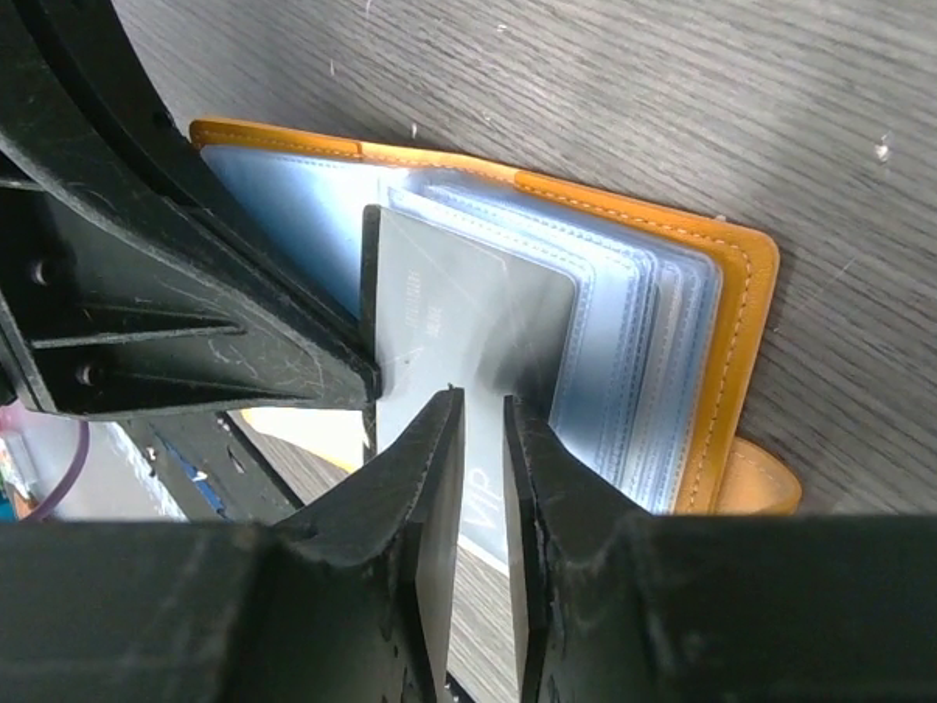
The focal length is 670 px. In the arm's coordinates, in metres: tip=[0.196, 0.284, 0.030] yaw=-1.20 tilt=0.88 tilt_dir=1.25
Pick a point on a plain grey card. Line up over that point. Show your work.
Plain grey card: at (471, 307)
Spot straight below the gripper: (497, 398)
Offset right in the image ≈ -0.006 m
Offset up in the image ≈ 0.021 m
Image right, in the arm's axes = (cos(yaw), sin(yaw)) = (cos(-1.20), sin(-1.20)) = (0.362, -0.932)
Image up, in the arm's axes = (-sin(yaw), cos(yaw)) = (0.932, 0.362)
Move = offset right * image right + offset up * image up = -0.006 * (0.362, -0.932) + 0.021 * (0.932, 0.362) = (0.017, 0.013) m
Goal = tip + move = (0.196, 0.284) + (0.017, 0.013) = (0.213, 0.297) m
Distance to move = sqrt(0.017^2 + 0.013^2) = 0.021 m
Lined up to begin with (within 0.02 m)? 0.021 >= 0.02, so no
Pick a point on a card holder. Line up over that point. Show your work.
Card holder: at (741, 251)
Spot straight below the gripper: (497, 398)
Offset right in the image ≈ 0.047 m
Offset up in the image ≈ 0.041 m
Image right, in the arm's axes = (cos(yaw), sin(yaw)) = (cos(-1.20), sin(-1.20)) = (0.362, -0.932)
Image up, in the arm's axes = (-sin(yaw), cos(yaw)) = (0.932, 0.362)
Move = offset right * image right + offset up * image up = 0.047 * (0.362, -0.932) + 0.041 * (0.932, 0.362) = (0.055, -0.029) m
Goal = tip + move = (0.196, 0.284) + (0.055, -0.029) = (0.251, 0.255) m
Distance to move = sqrt(0.055^2 + (-0.029)^2) = 0.062 m
Lined up to begin with (within 0.02 m)? 0.062 >= 0.02, so no
